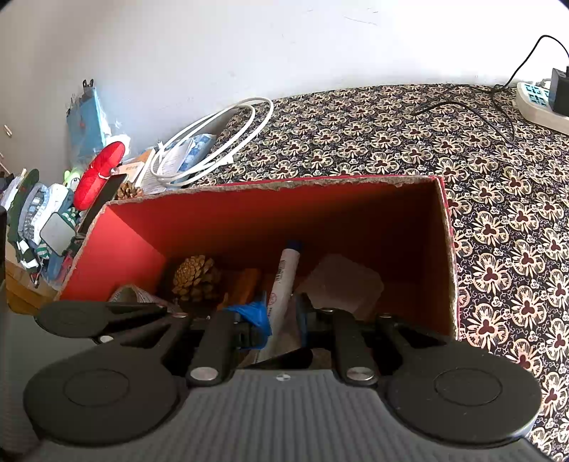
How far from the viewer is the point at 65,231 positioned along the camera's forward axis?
404 millimetres

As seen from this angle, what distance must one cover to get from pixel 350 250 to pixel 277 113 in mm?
357

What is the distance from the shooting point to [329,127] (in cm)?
37.9

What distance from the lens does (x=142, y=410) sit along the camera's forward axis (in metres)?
0.040

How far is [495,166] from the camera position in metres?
0.234

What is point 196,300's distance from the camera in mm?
243

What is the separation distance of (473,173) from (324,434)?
315 millimetres

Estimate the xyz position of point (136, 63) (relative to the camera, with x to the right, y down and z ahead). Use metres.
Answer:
(-0.357, -0.403, 0.463)

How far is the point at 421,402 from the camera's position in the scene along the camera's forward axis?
0.043 m

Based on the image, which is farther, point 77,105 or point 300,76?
point 77,105

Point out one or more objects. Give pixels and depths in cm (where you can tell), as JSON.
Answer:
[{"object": "flower-patterned cloth", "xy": [498, 213], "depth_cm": 20.8}, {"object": "coiled white cable", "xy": [221, 142]}, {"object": "red box", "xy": [356, 213], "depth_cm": 15.4}, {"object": "marker", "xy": [283, 281], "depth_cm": 17.6}, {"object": "pine cone", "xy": [194, 275], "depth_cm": 23.8}, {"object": "dark blue cap", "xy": [293, 244], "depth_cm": 19.6}]

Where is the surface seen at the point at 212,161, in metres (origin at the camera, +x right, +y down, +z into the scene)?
(-0.116, -0.112, 0.400)

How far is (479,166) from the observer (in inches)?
9.67

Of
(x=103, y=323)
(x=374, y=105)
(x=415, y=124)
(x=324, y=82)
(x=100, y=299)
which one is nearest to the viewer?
(x=103, y=323)

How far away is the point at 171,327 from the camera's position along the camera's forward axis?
0.077m

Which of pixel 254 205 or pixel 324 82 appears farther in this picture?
pixel 324 82

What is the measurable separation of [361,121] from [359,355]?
1.224ft

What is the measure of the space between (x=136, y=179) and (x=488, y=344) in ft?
2.072
